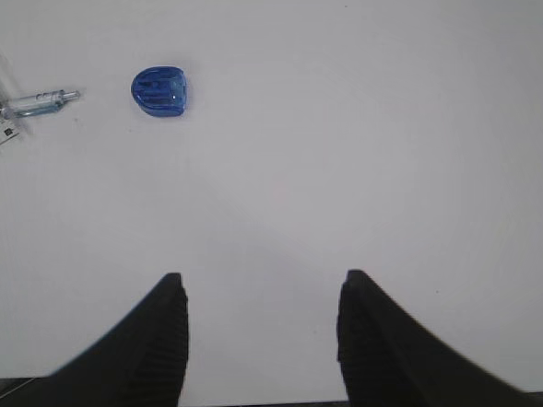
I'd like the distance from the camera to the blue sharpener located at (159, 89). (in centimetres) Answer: 34.5 centimeters
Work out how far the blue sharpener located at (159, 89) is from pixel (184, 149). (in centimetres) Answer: 4.9 centimeters
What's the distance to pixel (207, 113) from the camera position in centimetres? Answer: 35.8 centimeters
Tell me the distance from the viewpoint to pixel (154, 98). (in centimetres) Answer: 34.3 centimeters
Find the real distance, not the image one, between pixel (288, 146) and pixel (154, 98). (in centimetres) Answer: 10.9 centimeters
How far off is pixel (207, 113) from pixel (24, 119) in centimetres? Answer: 14.4 centimeters
